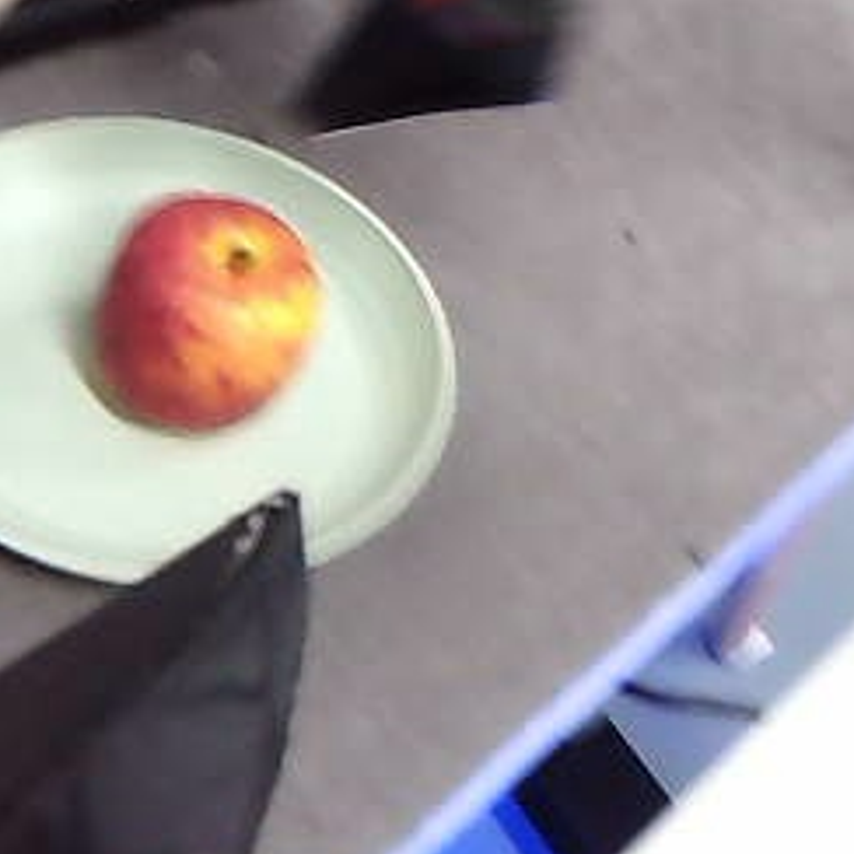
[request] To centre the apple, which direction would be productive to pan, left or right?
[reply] Left
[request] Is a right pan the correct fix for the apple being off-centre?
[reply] No
